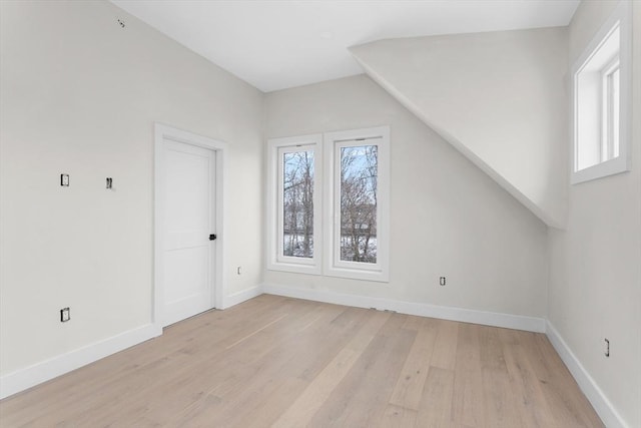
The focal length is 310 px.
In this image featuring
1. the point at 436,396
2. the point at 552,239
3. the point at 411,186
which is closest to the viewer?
the point at 436,396

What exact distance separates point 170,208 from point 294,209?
1.76 m

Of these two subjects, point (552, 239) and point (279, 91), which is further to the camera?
point (279, 91)

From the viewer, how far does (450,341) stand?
9.78 ft

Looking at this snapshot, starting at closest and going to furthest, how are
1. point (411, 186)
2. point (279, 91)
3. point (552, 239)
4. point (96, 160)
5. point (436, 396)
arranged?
1. point (436, 396)
2. point (96, 160)
3. point (552, 239)
4. point (411, 186)
5. point (279, 91)

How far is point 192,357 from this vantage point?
263 cm

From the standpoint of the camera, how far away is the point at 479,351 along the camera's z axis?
277 cm

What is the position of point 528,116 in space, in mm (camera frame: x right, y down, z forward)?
(1876, -877, 2816)

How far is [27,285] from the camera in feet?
7.09

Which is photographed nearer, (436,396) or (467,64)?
(436,396)

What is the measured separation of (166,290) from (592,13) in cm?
437

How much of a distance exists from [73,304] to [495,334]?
149 inches

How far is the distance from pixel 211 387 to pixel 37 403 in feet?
3.49

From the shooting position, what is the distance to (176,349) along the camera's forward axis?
9.15 ft

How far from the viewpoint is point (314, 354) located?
272cm

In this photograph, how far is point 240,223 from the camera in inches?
167

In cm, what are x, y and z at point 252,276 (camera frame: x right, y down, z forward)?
(-97, 89, 446)

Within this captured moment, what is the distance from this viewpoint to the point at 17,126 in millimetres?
2113

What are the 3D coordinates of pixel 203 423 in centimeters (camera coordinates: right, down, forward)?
(-68, 122, 182)

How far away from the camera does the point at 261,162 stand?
4629 millimetres

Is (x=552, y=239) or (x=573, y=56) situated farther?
(x=552, y=239)

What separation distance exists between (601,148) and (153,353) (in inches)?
158

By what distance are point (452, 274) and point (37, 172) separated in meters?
3.90
